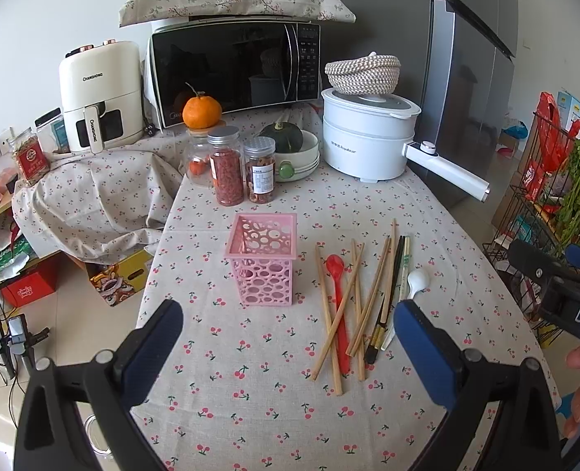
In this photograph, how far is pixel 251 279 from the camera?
28.9 centimetres

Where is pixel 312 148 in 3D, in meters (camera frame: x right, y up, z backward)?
(0.046, 0.182, -0.505)

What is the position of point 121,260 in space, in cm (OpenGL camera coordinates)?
(-47.8, -7.3, -60.3)

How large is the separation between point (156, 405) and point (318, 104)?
0.90 meters

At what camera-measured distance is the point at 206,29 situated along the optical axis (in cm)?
40.7

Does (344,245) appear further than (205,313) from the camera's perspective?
Yes

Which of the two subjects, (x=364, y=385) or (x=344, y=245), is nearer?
(x=364, y=385)

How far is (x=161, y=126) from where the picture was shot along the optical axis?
518mm

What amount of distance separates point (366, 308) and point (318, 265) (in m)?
0.10

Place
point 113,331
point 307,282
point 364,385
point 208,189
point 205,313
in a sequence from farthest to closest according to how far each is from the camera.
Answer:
point 113,331 > point 208,189 > point 307,282 > point 205,313 > point 364,385

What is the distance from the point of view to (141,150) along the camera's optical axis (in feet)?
1.74

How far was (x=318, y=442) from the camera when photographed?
0.19 m

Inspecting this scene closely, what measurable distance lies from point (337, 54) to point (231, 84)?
0.46 meters

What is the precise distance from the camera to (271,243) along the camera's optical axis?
339 millimetres

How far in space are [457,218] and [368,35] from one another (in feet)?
2.71

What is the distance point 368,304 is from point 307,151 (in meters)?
0.33

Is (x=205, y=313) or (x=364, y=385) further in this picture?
(x=205, y=313)

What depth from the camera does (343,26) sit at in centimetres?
63.4

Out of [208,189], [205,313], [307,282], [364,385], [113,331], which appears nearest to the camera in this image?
[364,385]

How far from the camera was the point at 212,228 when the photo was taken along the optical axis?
436mm

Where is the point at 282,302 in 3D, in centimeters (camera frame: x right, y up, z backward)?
(-1.0, -8.7, -32.1)

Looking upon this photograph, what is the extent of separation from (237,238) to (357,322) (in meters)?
0.18

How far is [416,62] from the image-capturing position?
0.51 meters
